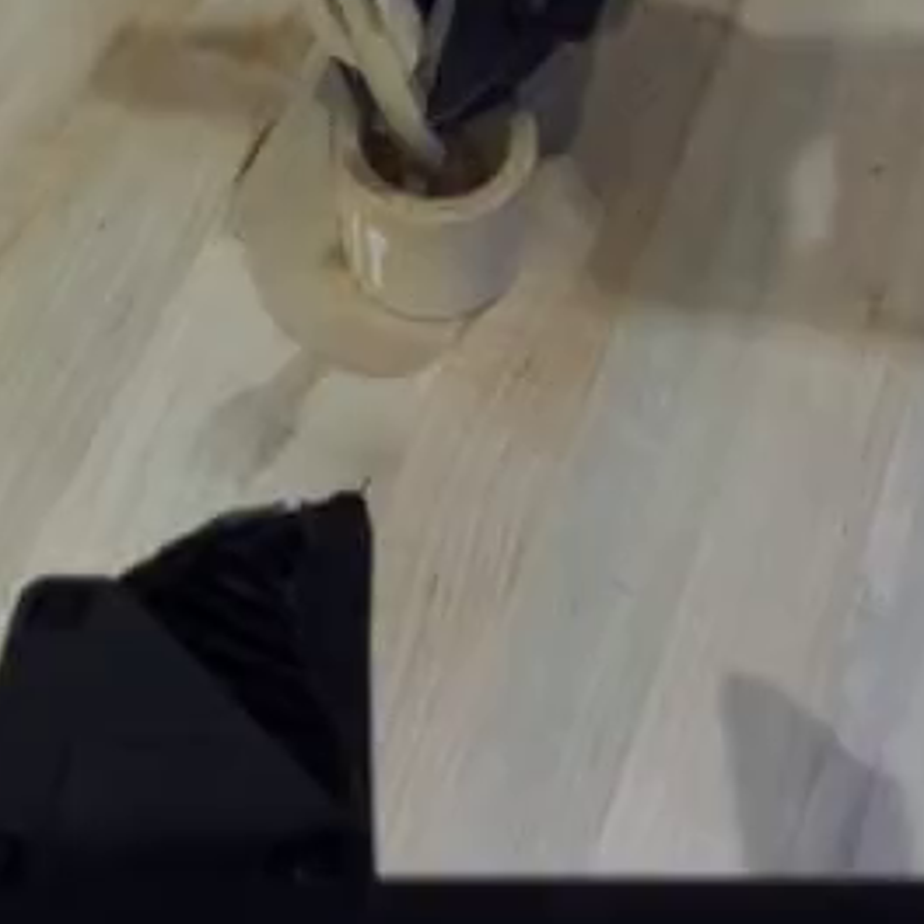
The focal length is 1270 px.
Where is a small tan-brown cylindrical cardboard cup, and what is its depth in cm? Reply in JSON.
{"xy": [435, 243], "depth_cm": 36.6}
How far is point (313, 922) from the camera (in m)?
0.10
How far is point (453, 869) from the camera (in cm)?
33.9
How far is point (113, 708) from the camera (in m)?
0.12
